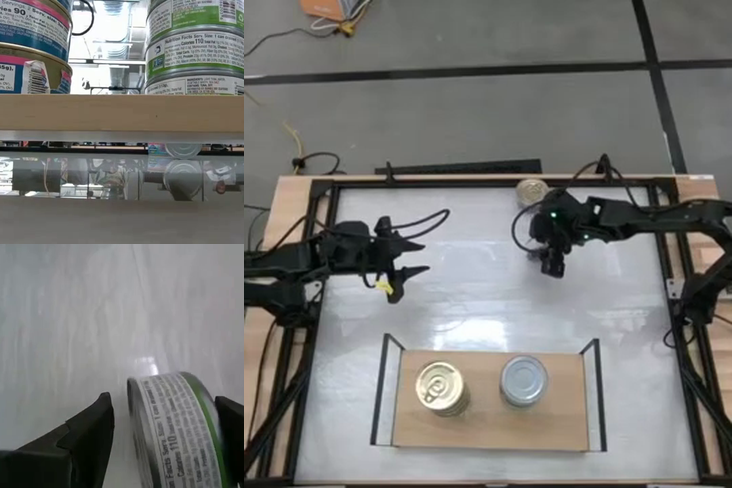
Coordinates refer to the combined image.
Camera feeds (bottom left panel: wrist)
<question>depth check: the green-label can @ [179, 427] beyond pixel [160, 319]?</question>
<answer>No.</answer>
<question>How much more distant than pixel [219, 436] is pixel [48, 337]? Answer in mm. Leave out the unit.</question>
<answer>107</answer>
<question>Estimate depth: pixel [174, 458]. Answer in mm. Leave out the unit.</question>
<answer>77</answer>
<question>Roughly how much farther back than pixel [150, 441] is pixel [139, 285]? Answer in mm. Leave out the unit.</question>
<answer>118</answer>
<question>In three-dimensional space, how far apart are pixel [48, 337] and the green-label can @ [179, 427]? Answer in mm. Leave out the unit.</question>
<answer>140</answer>
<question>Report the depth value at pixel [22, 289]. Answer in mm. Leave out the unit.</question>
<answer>197</answer>
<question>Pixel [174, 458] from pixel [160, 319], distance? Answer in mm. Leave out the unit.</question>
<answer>136</answer>
